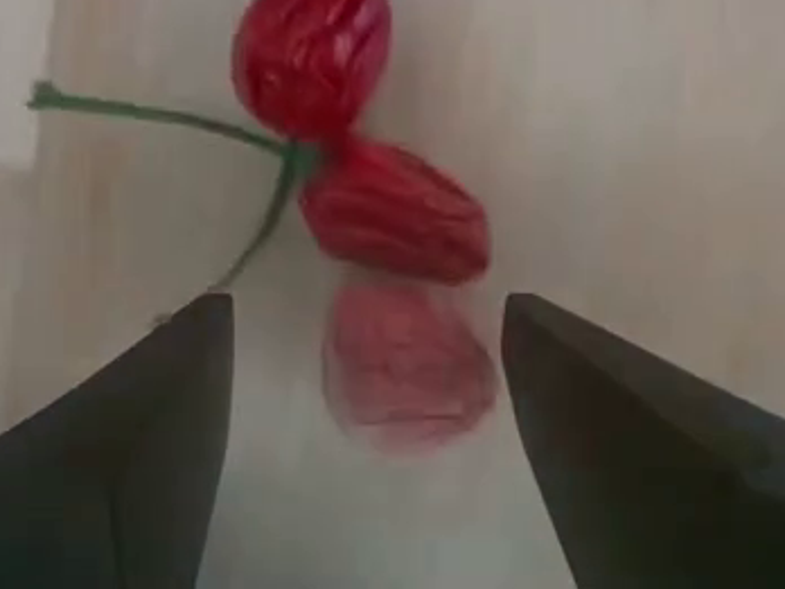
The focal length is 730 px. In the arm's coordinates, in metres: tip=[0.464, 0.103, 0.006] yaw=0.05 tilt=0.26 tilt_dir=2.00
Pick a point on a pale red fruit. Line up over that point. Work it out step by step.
Pale red fruit: at (409, 362)
Going straight down, the gripper lands at: (379, 313)
Offset right in the image ≈ 0.004 m
Offset up in the image ≈ -0.007 m
Image right, in the arm's axes = (cos(yaw), sin(yaw)) = (cos(0.05), sin(0.05)) = (0.999, 0.050)
Image up, in the arm's axes = (-sin(yaw), cos(yaw)) = (-0.050, 0.999)
Move = offset right · image right + offset up · image up = 0.004 · (0.999, 0.050) + (-0.007) · (-0.050, 0.999) = (0.004, -0.007) m
Goal = tip + move = (0.464, 0.103) + (0.004, -0.007) = (0.468, 0.096) m
Length of the move = √(0.004² + (-0.007)²) = 0.008 m
Lined up before the move (within 0.02 m)? 0.008 < 0.02, so yes
